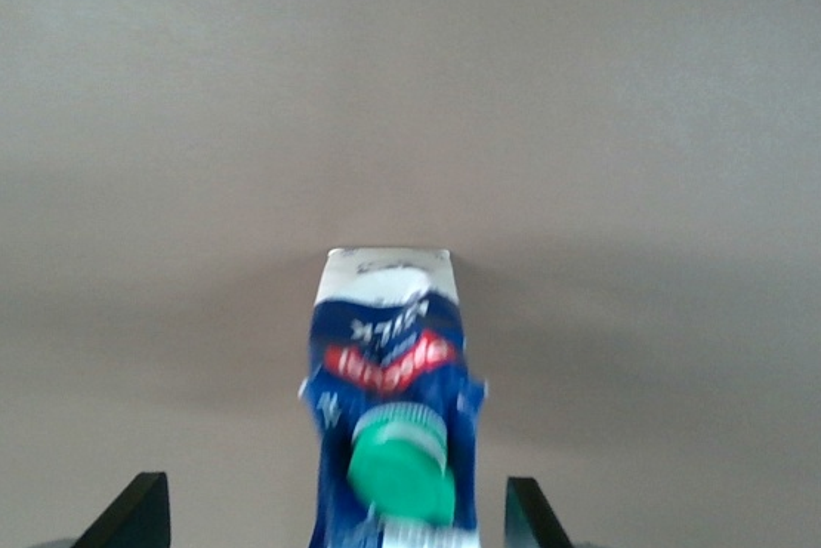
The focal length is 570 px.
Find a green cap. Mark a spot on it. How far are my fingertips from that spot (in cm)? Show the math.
Where the fingertips would meet: pixel (343, 490), depth ~ 16.4 cm
Green cap: pixel (398, 473), depth ~ 17.0 cm
Ahead = object depth - fingertip depth = 17.0 - 16.4 = 0.6 cm
Right of the fingertips ~ 1.6 cm
Down from the fingertips ~ -0.3 cm
Straight-line distance = sqrt(ahead**2 + right**2 + down**2) = sqrt(0.6**2 + 1.6**2 + (-0.3)**2) = 1.7 cm
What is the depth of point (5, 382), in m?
0.390
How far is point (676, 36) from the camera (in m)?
0.324
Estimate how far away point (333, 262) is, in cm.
32.4
